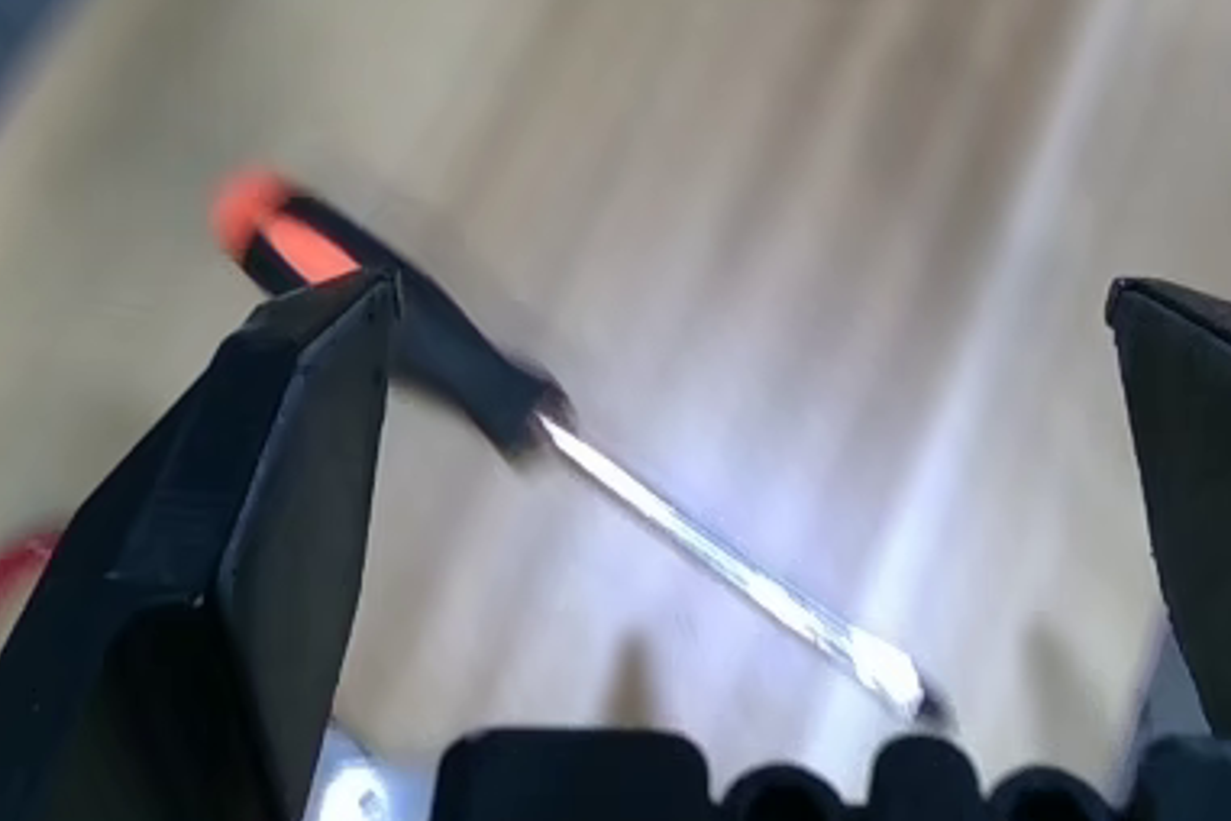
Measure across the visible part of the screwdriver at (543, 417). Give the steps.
Real size ≈ 17.7 cm
Edge pixels: (221, 197), (936, 686)
Apparent size = √((936 − 221)² + (686 − 197)²) = 866 px
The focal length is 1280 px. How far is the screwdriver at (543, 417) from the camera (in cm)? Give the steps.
Distance from the camera = focal length × real size / apparent size = 1280 × 17.7 / 866 = 26.2 cm
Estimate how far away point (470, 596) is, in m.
0.258
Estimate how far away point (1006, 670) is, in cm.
23.8
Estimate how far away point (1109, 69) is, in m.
0.283
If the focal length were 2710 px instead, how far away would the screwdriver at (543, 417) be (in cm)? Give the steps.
Distance from the camera = focal length × real size / apparent size = 2710 × 17.7 / 866 = 55.4 cm
